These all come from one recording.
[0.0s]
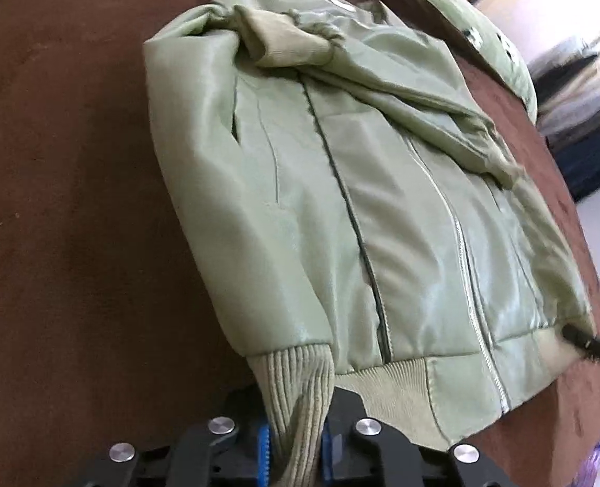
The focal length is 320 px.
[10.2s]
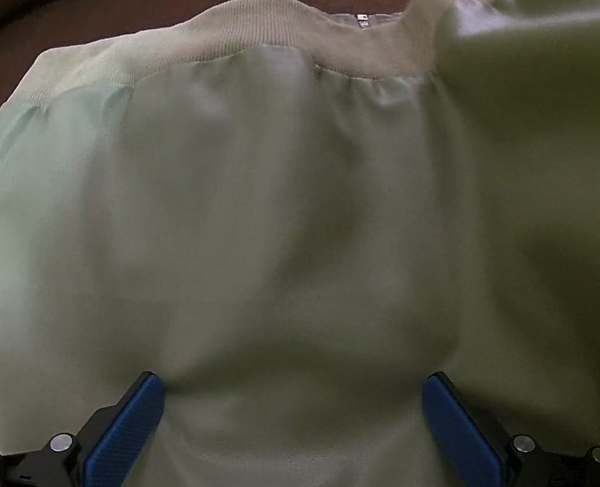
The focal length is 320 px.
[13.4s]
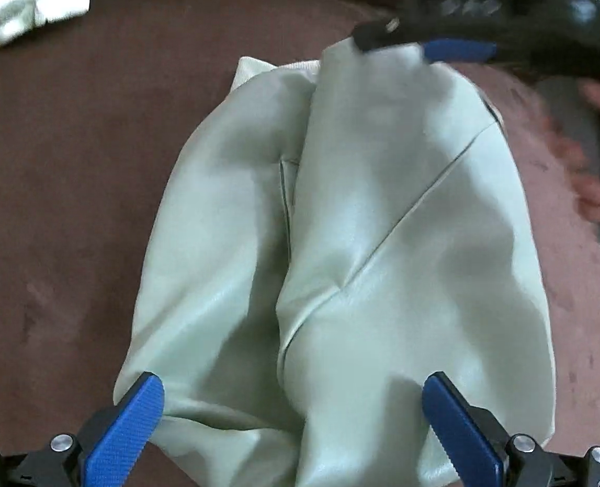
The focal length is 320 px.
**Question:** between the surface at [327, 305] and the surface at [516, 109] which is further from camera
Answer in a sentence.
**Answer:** Checking the surface at [327, 305] against the surface at [516, 109], the farther from the camera turns out to be the surface at [516, 109].

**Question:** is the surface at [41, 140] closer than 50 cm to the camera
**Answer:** Yes

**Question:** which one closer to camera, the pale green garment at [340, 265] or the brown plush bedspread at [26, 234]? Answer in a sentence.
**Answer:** Between the pale green garment at [340, 265] and the brown plush bedspread at [26, 234], the lens is nearest to the pale green garment.

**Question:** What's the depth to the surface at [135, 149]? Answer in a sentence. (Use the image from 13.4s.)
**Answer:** The estimated depth of the surface at [135, 149] from the camera is 22.0 cm.

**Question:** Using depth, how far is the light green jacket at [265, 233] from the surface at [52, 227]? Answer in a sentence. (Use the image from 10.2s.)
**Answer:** The straight-line distance between the light green jacket at [265, 233] and the surface at [52, 227] is 10.6 cm.

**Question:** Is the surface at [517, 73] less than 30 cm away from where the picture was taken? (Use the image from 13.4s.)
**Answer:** No

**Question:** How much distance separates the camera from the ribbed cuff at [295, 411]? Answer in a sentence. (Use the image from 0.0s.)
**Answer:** Relative to the camera, the ribbed cuff at [295, 411] sits at a depth of 8.1 cm.

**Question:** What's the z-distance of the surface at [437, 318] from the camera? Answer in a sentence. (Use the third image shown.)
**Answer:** Relative to the camera, the surface at [437, 318] sits at a depth of 12.2 cm.

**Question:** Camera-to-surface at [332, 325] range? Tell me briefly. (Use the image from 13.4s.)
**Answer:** The camera depth at the surface at [332, 325] is 11.3 cm.

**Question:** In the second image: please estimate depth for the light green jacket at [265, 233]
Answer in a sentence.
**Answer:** From the lens, the light green jacket at [265, 233] is about 11.5 cm away.

